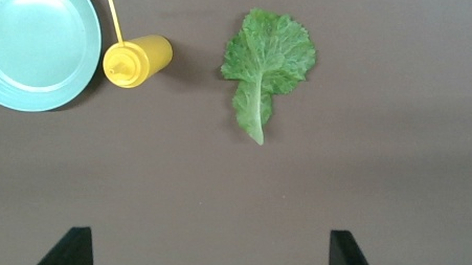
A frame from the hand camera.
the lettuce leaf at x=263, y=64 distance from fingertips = 380 mm
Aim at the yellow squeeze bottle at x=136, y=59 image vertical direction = Up
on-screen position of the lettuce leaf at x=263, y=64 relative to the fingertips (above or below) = Above
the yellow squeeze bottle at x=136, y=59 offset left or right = Left: 91 mm
